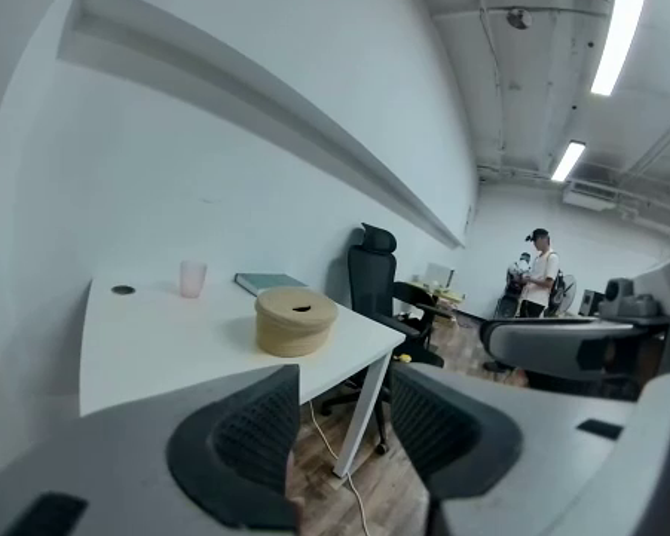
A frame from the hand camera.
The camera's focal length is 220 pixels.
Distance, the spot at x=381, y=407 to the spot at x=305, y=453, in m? 0.504 metres
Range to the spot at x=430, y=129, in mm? 1573 millimetres
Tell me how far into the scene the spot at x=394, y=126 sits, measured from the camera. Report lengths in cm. 115.9 centimetres
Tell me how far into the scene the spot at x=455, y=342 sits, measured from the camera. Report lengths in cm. 296.8 centimetres
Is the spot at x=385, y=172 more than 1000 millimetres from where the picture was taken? yes
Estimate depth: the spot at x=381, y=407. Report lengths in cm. 121.1 centimetres
